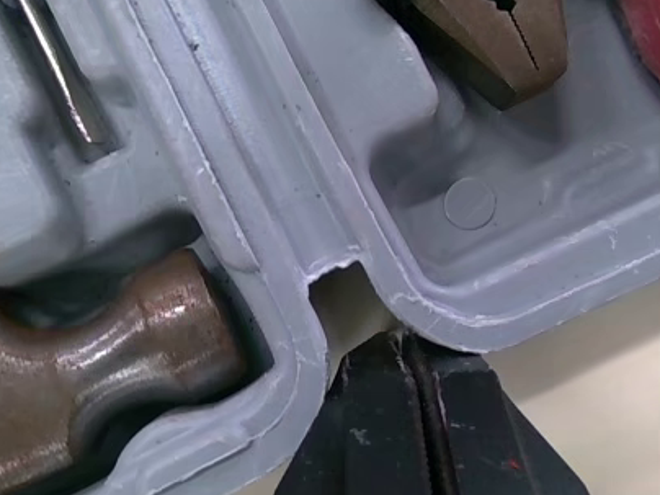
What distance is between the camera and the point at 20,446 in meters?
0.084

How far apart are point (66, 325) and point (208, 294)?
0.86 inches

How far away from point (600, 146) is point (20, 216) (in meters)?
0.084

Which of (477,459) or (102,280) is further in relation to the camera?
(102,280)

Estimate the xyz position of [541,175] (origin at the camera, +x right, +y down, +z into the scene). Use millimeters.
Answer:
(32, -11, 98)

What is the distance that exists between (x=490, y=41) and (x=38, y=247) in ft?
0.228

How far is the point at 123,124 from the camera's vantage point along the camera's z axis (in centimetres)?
9.1

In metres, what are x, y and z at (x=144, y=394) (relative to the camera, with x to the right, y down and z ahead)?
(-0.025, 0.020, 0.085)

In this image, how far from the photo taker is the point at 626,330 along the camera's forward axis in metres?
0.093

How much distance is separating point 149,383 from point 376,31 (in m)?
0.057

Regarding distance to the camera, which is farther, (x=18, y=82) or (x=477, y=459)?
(x=18, y=82)

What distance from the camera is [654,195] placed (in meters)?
0.091

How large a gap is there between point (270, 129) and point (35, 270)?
0.127 feet

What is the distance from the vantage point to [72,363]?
0.085 m

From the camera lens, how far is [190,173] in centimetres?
8.5

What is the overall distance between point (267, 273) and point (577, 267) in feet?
0.140

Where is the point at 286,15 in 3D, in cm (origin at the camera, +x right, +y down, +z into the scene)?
(-0.6, -3.2, 9.0)

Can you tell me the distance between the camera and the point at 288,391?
83 mm

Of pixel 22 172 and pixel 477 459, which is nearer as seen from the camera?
pixel 477 459

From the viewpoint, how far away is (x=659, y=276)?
8.7 centimetres

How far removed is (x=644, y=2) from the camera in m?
0.090
